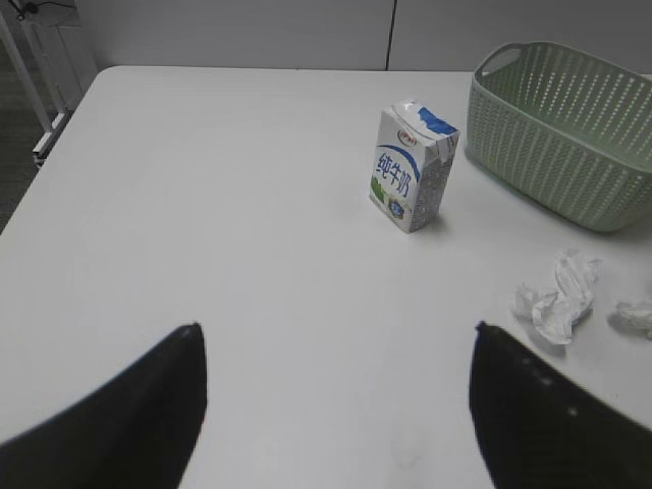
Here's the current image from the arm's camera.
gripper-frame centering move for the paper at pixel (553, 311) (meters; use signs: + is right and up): 0.184, -0.138
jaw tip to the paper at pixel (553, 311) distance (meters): 0.355
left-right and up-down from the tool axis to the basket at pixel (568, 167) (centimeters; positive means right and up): 21.5, -3.5
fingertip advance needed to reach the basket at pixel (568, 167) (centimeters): 35.3
